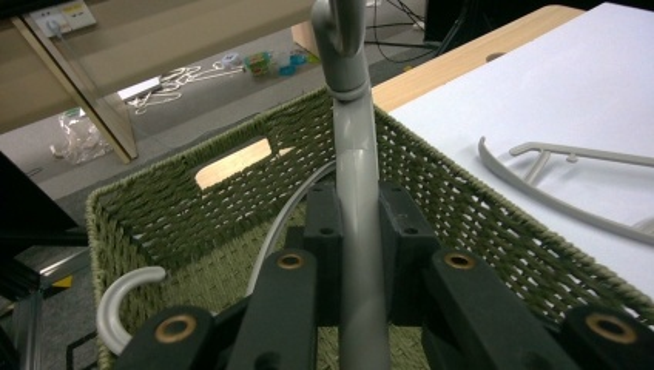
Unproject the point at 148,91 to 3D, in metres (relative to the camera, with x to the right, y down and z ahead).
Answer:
(-1.067, -0.559, 1.991)

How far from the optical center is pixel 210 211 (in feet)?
1.111

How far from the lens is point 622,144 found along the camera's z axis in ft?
1.263

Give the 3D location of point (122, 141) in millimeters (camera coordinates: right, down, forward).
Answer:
(-945, -204, 1536)

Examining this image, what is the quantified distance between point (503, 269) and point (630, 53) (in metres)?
0.485

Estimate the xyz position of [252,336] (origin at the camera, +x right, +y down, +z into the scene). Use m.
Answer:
(-0.012, 0.024, 0.052)

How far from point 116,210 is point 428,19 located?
155.0 centimetres

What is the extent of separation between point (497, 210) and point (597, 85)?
38.3 cm

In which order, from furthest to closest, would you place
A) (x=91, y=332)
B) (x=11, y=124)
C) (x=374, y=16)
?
(x=374, y=16)
(x=11, y=124)
(x=91, y=332)

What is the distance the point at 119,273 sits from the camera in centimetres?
25.3

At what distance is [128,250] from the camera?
0.948ft

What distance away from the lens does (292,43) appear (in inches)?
80.37

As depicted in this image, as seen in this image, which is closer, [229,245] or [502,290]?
[502,290]

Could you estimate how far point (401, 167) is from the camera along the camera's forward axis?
0.984 ft

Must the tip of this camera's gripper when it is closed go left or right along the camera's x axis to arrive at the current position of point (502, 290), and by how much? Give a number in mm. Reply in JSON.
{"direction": "right", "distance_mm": 23}

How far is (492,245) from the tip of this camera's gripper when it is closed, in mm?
171

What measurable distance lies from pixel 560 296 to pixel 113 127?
1740mm

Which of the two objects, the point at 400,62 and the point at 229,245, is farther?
the point at 400,62

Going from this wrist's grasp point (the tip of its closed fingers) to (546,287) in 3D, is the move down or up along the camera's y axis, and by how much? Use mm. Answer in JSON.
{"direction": "down", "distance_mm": 58}

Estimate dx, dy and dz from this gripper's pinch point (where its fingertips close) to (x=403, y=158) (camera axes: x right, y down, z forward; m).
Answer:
(0.057, -0.031, 0.178)

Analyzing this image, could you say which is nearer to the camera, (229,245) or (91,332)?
(229,245)

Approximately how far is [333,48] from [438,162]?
0.172m

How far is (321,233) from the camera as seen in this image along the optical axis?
0.265 feet

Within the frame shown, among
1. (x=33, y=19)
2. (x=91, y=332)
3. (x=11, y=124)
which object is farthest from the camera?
(x=11, y=124)

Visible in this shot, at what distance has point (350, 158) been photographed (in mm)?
114

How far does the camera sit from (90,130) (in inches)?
69.91

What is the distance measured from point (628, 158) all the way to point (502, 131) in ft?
0.418
